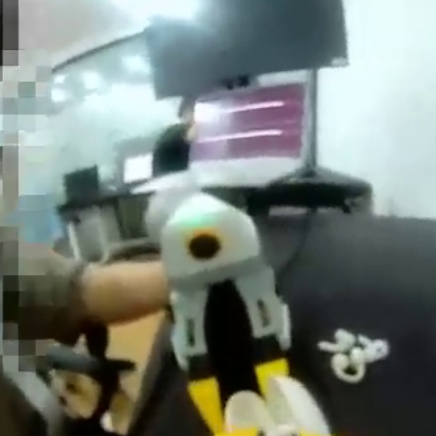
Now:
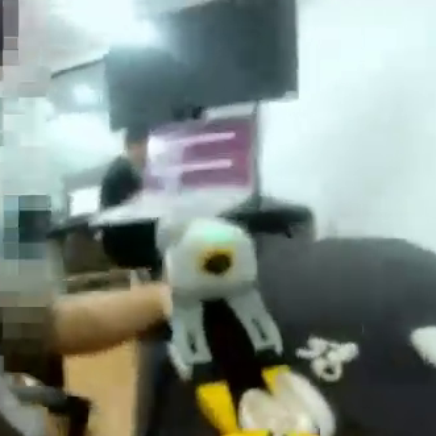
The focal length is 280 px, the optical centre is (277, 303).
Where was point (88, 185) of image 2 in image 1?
[141, 152]
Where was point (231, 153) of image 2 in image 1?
[280, 122]
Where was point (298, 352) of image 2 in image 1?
[321, 345]
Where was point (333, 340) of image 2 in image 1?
[363, 335]
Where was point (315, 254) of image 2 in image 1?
[359, 235]
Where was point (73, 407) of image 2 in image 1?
[104, 374]
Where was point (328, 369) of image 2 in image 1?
[349, 368]
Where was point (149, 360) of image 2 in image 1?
[160, 341]
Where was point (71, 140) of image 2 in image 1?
[123, 109]
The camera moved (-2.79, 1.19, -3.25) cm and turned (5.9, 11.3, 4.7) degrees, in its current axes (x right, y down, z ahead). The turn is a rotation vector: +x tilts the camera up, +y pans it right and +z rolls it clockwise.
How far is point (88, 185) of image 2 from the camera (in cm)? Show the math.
Same point in image 1: (141, 152)
Lens distortion: too large to triangulate
Depth by eye ≈ 184.8 cm
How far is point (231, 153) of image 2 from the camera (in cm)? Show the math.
Same point in image 1: (280, 122)
Lens distortion: too large to triangulate
Depth by eye ≈ 67.1 cm
